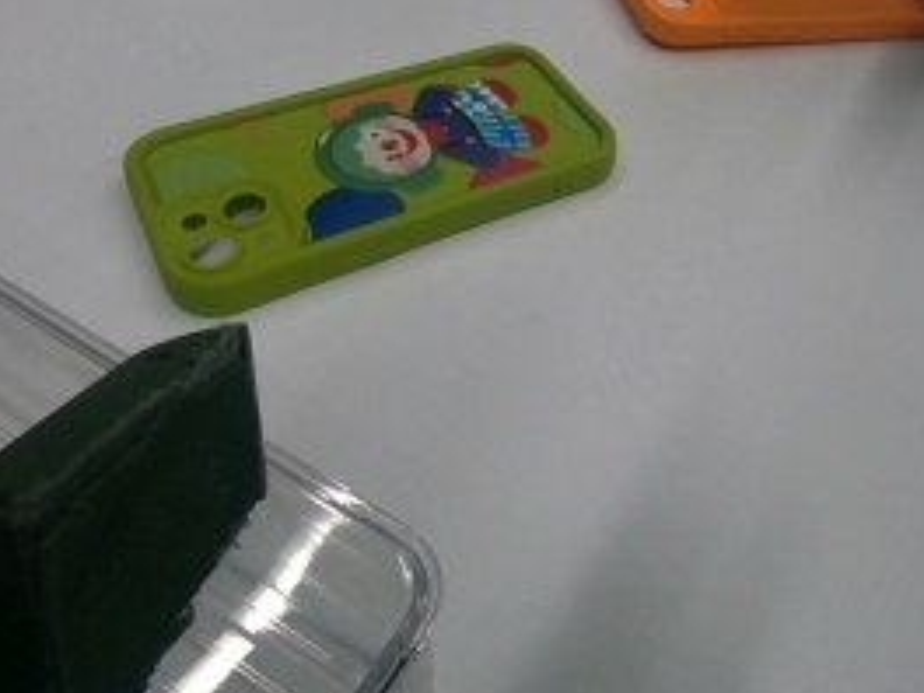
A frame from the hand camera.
Q1. To keep the part of the green case at (299, 187) in view, which half of the photo should you cover, the right or left? Return JSON.
A1. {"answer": "right"}

Q2. To push the green case at (299, 187) off the farther of the photo's left and right edges, which side of it do I poke, left or right? Return JSON.
A2. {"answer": "left"}

